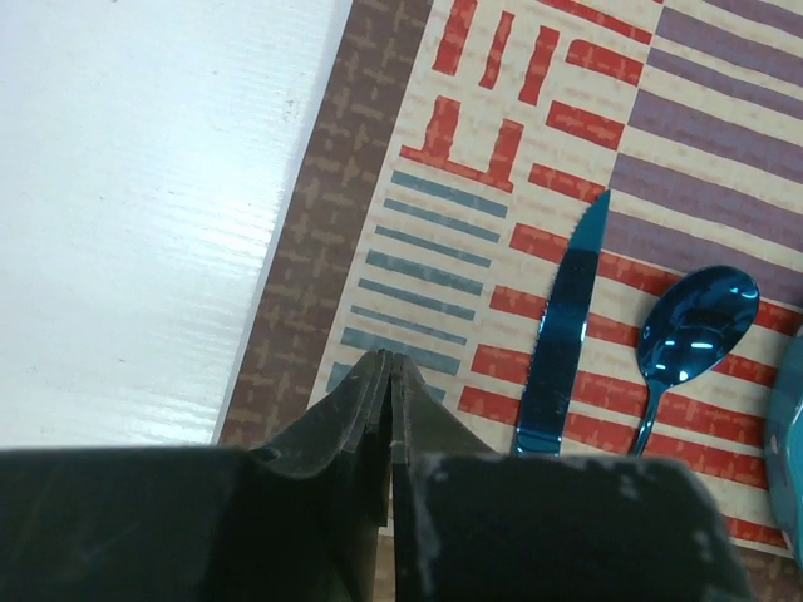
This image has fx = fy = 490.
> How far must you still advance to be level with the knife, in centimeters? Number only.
3.3
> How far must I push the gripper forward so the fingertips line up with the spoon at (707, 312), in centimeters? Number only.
3.1
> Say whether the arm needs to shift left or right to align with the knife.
right
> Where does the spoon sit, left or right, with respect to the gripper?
right
